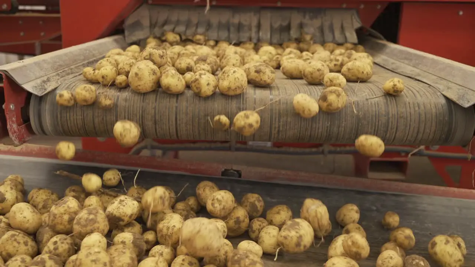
(1) In this picture, how far from the camera is the potato at pixel (64, 215) in feet? Use a full sentence.
Solution: The estimated depth of the potato at pixel (64, 215) from the camera is 4.0 feet.
(2) I'd like to know the distance between the yellow potato at pixel (370, 145) and the dirt-covered potato at pixel (296, 236). I need it in feet. Use a full sentence.
Solution: The yellow potato at pixel (370, 145) and the dirt-covered potato at pixel (296, 236) are 0.8 feet apart.
(3) Roughly how far is the point at (449, 216) from the potato at pixel (64, 215) in the actual scene in feet? Use a full sentence.
Solution: The point at (449, 216) and the potato at pixel (64, 215) sit about 2.7 feet from each other.
(4) how far away is the dirt-covered potato at pixel (296, 236) from the camera in this shot
I need it in feet. Use a full sentence.
Solution: The range from the camera to the dirt-covered potato at pixel (296, 236) is 3.9 feet.
(5) What is the distance between the camera and the yellow potato at pixel (370, 145) in feet? Use a full sentence.
Solution: The camera sees the yellow potato at pixel (370, 145) at a depth of 4.2 feet.
(6) Quick one: depth of the point at (42, 198) in feet? Use a full sentence.
Solution: The depth of the point at (42, 198) is 4.5 feet.
(7) Checking: how far is the point at (449, 216) from my camera right now in feet? Use a full sentence.
Solution: The distance between the camera and the point at (449, 216) comes out to 4.4 feet.
(8) Checking: how far is the point at (65, 121) from my camera right now in feet? Use a full sentence.
Solution: The point at (65, 121) sits 4.4 feet from the camera.
